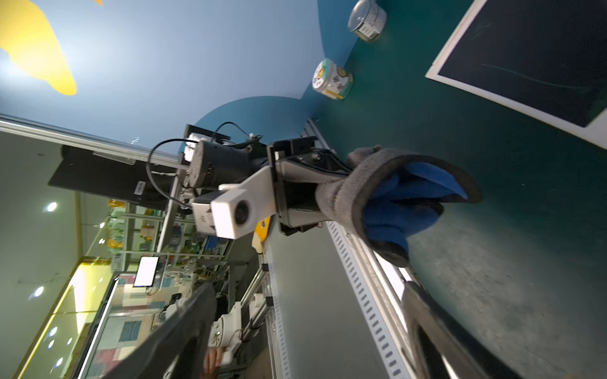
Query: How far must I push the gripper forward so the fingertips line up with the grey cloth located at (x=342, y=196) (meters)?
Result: It's 0.071m.
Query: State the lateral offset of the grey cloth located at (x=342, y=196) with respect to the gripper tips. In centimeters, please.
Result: From here, 2.7cm to the right.
